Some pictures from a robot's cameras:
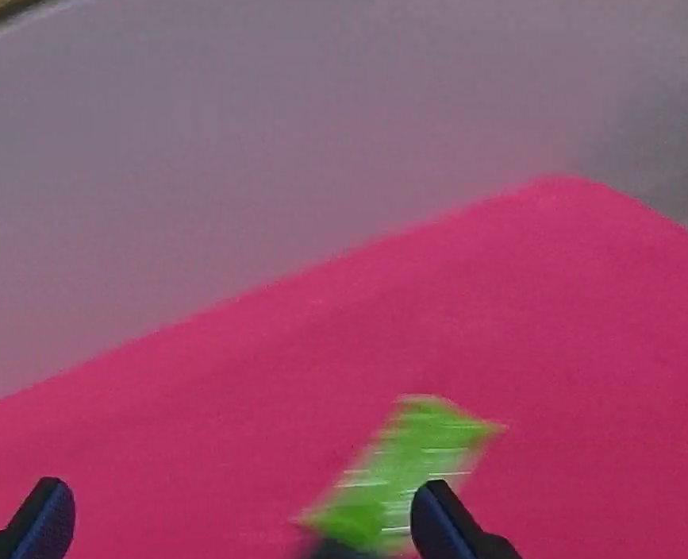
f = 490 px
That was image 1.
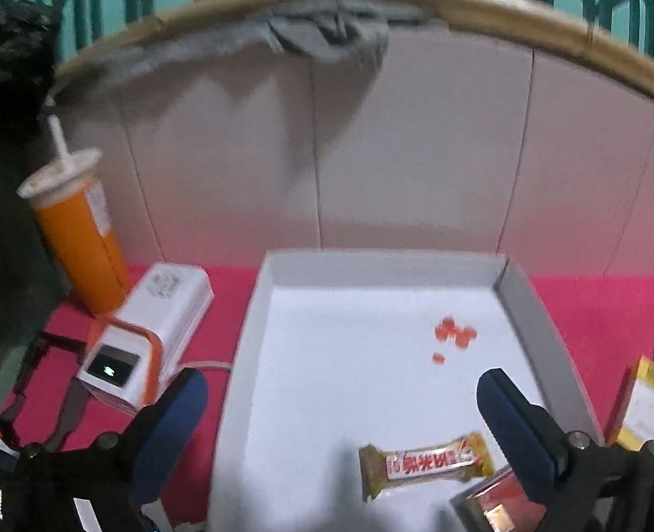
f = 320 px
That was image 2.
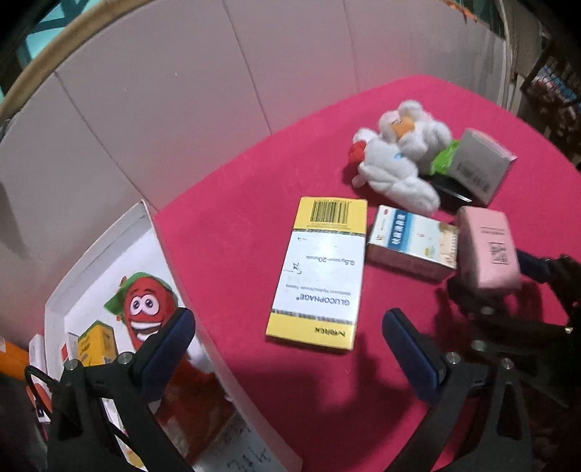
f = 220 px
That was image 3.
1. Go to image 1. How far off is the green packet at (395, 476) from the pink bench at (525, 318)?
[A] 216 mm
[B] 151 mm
[B] 151 mm
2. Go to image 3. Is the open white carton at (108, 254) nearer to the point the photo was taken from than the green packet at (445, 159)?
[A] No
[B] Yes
[A] No
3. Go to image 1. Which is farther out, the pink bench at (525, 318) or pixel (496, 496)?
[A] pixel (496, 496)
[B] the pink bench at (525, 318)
[B] the pink bench at (525, 318)
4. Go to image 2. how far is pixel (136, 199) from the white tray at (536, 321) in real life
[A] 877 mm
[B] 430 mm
[B] 430 mm
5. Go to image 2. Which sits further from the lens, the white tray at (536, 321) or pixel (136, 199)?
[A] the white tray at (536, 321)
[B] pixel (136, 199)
[B] pixel (136, 199)
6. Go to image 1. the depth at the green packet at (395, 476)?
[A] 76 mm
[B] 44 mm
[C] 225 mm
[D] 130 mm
[C] 225 mm
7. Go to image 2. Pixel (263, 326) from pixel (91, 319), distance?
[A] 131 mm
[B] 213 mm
[B] 213 mm
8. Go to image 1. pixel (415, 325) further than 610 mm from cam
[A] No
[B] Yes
[A] No
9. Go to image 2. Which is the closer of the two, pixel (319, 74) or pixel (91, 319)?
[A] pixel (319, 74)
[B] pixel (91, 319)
[A] pixel (319, 74)
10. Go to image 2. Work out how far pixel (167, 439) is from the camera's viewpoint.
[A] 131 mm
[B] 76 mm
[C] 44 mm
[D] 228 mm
[B] 76 mm
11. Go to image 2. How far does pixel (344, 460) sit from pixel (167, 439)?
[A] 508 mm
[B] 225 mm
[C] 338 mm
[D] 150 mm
[D] 150 mm
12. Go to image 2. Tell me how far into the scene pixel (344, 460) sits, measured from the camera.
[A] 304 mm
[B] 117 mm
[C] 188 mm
[C] 188 mm
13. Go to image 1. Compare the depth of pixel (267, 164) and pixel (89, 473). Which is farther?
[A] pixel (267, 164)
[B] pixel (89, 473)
[A] pixel (267, 164)
